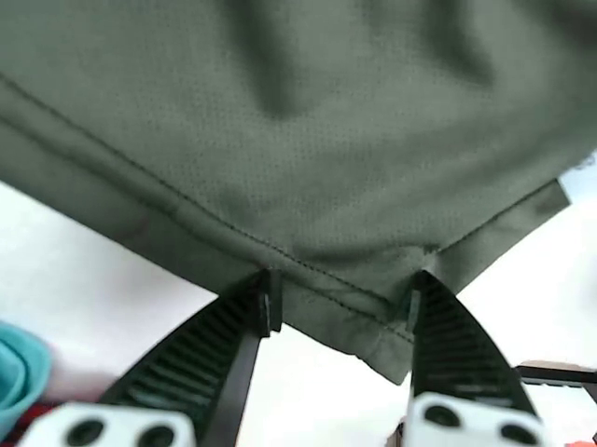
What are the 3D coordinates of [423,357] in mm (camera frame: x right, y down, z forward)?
(27, 29, 93)

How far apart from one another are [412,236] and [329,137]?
4.1 centimetres

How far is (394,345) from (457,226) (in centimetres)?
4.9

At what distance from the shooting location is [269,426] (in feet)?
0.648

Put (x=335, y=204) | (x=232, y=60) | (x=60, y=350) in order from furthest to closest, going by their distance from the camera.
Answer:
1. (x=60, y=350)
2. (x=335, y=204)
3. (x=232, y=60)

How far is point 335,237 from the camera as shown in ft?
0.383

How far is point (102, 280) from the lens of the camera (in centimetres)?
12.9

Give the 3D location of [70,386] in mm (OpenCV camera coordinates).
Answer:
(-86, 61, 160)

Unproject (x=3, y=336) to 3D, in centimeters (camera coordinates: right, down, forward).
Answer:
(-9.4, 3.6, 13.4)

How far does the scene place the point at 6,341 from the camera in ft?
0.446

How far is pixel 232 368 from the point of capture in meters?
0.091

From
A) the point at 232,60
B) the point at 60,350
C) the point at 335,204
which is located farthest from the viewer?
the point at 60,350

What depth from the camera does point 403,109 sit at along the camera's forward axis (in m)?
0.101

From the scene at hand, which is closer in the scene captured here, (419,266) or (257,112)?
(257,112)

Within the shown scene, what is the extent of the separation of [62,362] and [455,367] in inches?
5.19

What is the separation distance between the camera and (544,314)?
0.188 meters

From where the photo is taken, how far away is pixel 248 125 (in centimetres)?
9.7

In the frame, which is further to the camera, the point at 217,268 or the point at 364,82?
the point at 217,268

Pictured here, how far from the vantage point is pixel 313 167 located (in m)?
0.105

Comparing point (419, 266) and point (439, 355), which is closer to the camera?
point (439, 355)

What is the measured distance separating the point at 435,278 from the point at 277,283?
0.152 ft
